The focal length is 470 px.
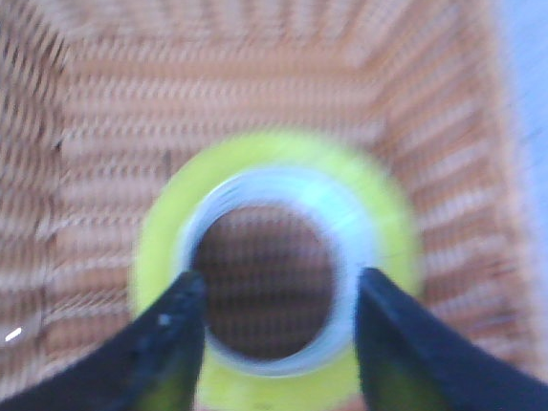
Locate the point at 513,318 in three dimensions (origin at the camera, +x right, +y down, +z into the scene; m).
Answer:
(0.098, 0.046, 0.195)

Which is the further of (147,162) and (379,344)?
(147,162)

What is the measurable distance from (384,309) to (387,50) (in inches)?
8.02

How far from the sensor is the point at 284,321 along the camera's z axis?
232mm

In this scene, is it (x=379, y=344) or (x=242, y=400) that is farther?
(x=242, y=400)

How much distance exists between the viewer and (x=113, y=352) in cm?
7.6

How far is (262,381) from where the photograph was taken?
0.577ft

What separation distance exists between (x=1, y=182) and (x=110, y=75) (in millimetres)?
78

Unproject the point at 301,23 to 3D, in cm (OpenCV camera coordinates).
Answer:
(1.5, -9.8, 25.1)

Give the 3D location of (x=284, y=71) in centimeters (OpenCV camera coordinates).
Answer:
(0.6, -7.5, 26.1)

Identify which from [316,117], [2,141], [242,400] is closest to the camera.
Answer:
[242,400]

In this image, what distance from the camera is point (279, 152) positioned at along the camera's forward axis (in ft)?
0.648

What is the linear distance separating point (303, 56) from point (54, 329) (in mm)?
187

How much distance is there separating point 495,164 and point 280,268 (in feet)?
0.365

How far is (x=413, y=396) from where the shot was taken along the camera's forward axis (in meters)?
0.075

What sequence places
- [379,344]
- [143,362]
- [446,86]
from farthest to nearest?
1. [446,86]
2. [379,344]
3. [143,362]

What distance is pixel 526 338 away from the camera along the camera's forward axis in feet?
0.632

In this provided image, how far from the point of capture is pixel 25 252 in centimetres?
21.2

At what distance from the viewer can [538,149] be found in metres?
0.295

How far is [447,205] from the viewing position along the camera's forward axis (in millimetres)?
224

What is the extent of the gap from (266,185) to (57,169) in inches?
4.21

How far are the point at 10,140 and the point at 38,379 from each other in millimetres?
104
